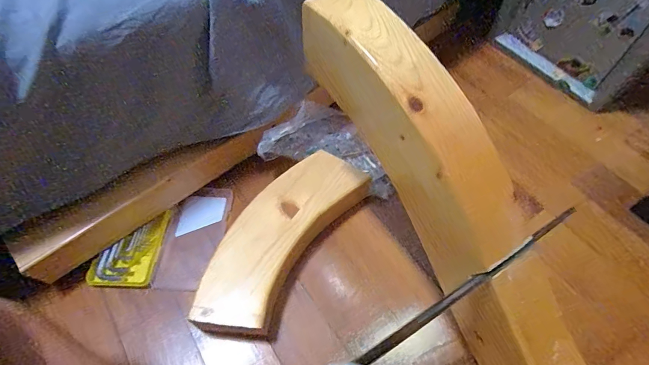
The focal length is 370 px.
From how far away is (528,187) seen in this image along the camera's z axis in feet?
2.757

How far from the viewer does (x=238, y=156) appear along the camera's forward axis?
66.2 cm

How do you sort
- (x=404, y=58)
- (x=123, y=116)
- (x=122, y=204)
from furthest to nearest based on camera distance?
(x=122, y=204), (x=123, y=116), (x=404, y=58)

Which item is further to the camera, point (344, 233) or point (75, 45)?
point (344, 233)

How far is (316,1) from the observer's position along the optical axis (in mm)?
400

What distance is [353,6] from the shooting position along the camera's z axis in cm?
39.6

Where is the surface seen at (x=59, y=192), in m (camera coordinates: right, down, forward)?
(-0.374, 0.014, 0.520)

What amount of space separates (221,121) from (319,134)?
0.178 metres

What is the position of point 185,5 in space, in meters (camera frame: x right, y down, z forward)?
(-0.173, -0.220, 0.459)

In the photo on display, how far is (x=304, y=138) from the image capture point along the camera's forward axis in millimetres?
667

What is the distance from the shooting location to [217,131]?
0.606 metres

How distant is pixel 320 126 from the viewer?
67.3 centimetres

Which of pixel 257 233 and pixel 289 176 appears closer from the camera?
pixel 257 233

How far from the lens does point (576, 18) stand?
0.766 metres

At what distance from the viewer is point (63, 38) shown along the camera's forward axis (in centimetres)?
40.9

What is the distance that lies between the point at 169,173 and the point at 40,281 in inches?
9.49

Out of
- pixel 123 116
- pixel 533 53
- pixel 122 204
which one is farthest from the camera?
pixel 533 53

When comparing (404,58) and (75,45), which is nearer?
(404,58)

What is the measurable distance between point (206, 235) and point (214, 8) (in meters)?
0.371

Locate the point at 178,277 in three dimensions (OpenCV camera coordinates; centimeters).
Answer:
(-24.5, 15.8, 61.8)

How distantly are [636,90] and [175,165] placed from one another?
3.014 feet

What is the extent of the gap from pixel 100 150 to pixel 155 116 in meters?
0.090

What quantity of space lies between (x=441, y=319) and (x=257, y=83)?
46.2 cm
